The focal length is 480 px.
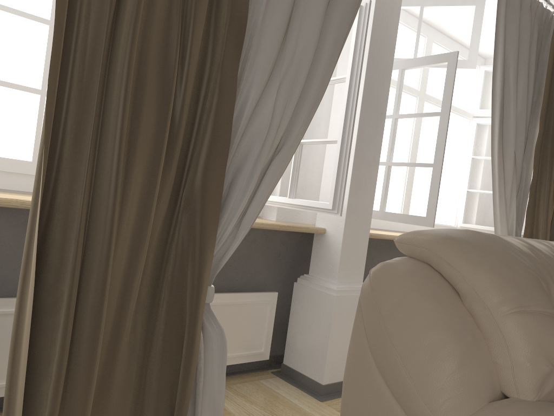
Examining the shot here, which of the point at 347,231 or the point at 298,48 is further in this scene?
the point at 347,231

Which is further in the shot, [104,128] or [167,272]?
[167,272]

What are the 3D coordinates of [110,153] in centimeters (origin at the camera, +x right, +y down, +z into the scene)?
(-40, -13, 114)

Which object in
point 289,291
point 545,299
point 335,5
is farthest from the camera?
point 289,291

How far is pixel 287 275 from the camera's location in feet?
8.69

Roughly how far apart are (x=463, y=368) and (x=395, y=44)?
1845 millimetres

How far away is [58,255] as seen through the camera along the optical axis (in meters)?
1.13

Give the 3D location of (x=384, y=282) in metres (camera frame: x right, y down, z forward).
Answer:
(0.29, 0.20, 1.28)

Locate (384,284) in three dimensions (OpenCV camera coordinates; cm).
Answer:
(29, 20, 127)

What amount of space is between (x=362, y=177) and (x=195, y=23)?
4.43ft

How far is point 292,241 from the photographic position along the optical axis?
2646 mm

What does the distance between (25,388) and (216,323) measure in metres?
0.55

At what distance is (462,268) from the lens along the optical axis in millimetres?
1211

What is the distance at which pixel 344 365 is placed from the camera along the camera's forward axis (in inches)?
94.2

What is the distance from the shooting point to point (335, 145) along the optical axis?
2.46m

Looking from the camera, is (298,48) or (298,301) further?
(298,301)

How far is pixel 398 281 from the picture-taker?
1258mm

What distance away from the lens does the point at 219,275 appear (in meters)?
2.36

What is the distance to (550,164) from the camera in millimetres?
2668

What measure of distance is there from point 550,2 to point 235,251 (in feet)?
7.43

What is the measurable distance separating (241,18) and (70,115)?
0.55 metres

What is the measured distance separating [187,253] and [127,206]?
245 mm

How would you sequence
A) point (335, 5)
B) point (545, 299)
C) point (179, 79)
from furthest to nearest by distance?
1. point (335, 5)
2. point (179, 79)
3. point (545, 299)
